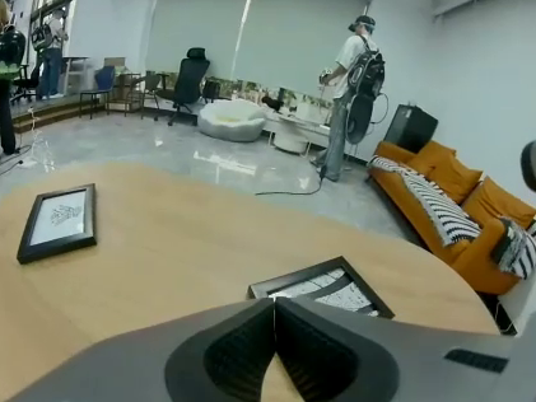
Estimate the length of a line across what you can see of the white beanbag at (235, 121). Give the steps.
Actual size ≈ 85.0 cm
Edge pixels: (197, 121), (265, 121)
Size in the image = 265 - 197 = 68 px
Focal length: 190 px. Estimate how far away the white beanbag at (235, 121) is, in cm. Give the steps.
Distance = focal length * actual size / size in the image = 190 * 85.0 / 68 = 237.5 cm
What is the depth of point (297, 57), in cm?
241.1
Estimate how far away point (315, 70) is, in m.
2.480
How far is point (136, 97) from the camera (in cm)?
256.0
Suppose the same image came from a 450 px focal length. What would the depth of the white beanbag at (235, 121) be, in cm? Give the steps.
Distance = focal length * actual size / size in the image = 450 * 85.0 / 68 = 562.5 cm
